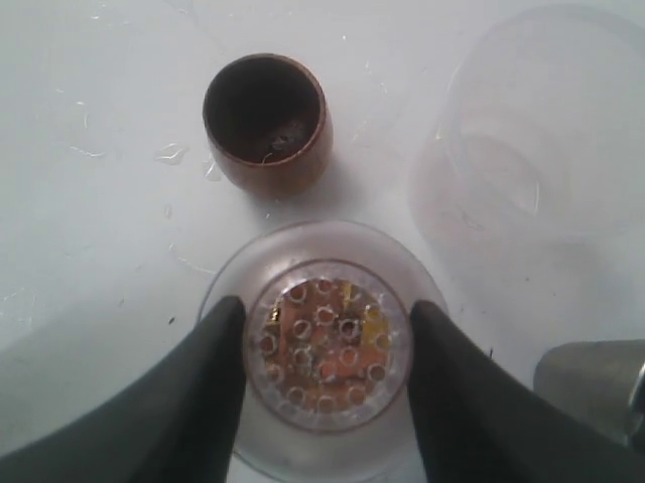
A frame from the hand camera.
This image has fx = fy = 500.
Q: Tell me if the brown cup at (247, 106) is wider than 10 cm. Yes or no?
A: No
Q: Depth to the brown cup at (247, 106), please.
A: 25.6 cm
